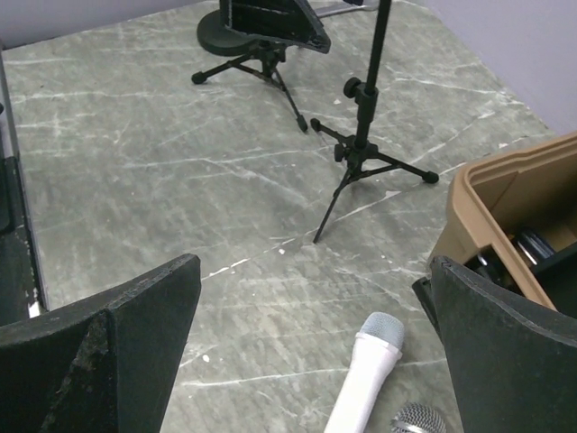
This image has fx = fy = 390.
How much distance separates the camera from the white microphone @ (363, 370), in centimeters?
Somewhere near 36.9 centimeters.
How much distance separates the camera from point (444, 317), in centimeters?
Somewhere near 12.7 centimeters.
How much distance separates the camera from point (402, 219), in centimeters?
Somewhere near 48.8 centimeters.
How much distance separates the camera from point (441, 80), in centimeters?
Somewhere near 60.9 centimeters.
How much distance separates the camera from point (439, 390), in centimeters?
Somewhere near 38.9 centimeters.
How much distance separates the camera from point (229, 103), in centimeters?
Somewhere near 59.5 centimeters.
